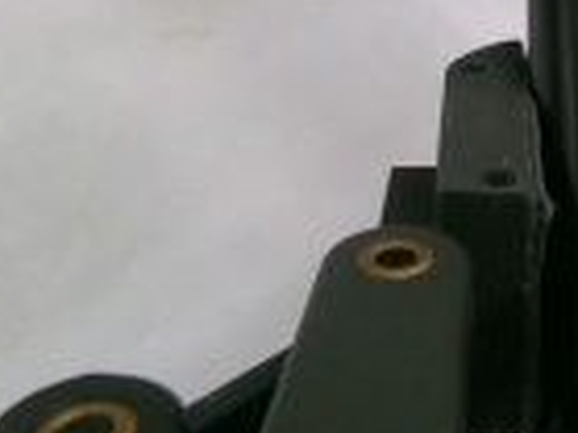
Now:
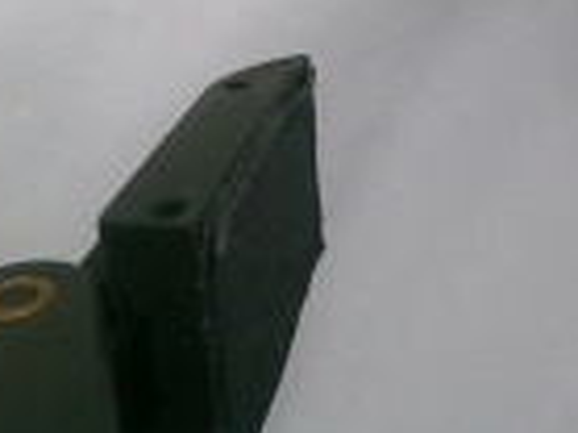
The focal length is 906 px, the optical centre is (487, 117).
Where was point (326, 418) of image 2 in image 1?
out of view
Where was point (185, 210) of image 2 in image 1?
on the gripper
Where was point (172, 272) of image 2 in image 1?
on the gripper
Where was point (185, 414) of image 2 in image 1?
on the gripper
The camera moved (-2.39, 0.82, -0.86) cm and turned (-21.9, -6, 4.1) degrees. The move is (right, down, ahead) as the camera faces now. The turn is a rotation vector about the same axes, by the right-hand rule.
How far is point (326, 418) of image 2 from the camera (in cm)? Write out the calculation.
Match in image 1: out of view, so can't triangulate
Depth by eye ≈ 14.2 cm
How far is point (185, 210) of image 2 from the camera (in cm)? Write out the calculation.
Match in image 1: it moves with the camera, so can't triangulate
Depth by eye ≈ 7.3 cm
